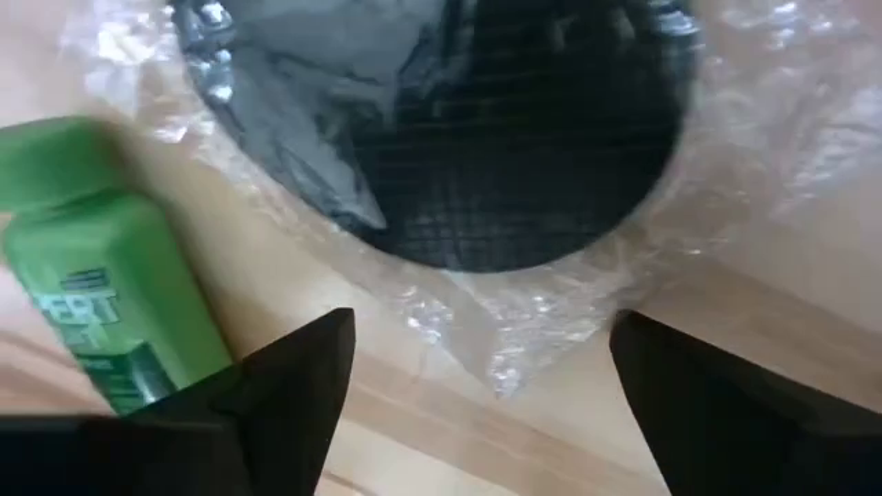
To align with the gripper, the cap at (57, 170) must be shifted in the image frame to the right.
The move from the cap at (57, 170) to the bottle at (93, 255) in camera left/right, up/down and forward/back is 0.005 meters to the right, 0.020 meters down and 0.004 meters forward.
